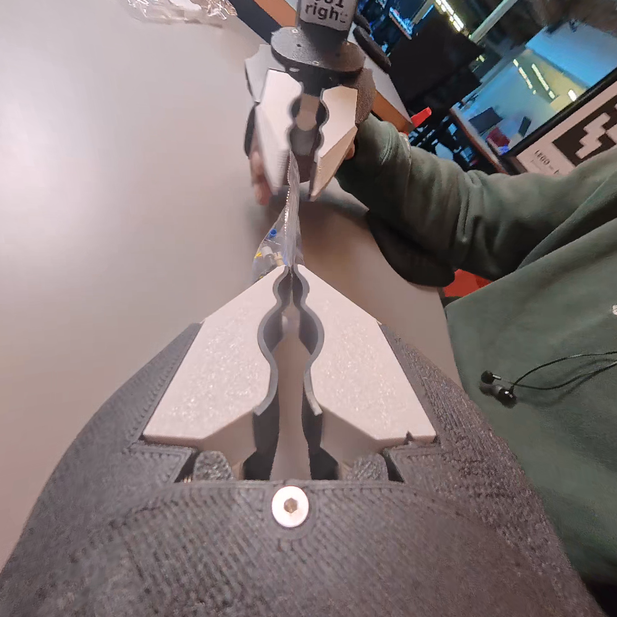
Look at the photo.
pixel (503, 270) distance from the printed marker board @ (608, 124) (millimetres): 582
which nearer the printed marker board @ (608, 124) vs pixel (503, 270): pixel (503, 270)
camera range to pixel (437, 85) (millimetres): 985
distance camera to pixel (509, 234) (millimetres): 411
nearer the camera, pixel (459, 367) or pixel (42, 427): pixel (42, 427)
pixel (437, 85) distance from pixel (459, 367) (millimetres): 1018
